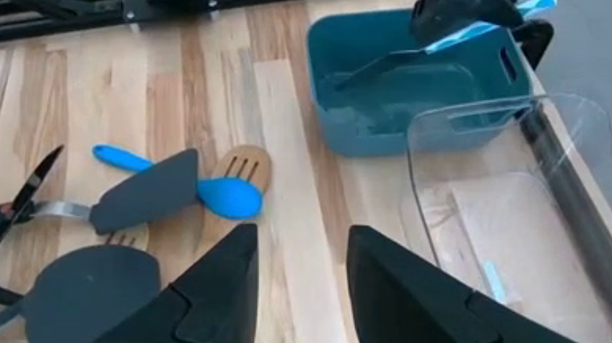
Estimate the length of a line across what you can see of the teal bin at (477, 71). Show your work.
Physical size ≈ 21.9 cm
Opposite edges: (312, 89), (526, 71)
Size in pixels = √((526 − 312)² + (89 − 71)²) = 215 px
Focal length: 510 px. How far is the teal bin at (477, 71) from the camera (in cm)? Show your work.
Depth = focal length × physical size ÷ size in pixels = 510 × 21.9 ÷ 215 = 51.9 cm
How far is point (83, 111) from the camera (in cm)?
60.1
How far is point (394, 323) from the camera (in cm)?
7.5
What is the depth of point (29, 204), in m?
0.510
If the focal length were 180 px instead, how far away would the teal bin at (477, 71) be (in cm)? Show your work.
Depth = focal length × physical size ÷ size in pixels = 180 × 21.9 ÷ 215 = 18.3 cm
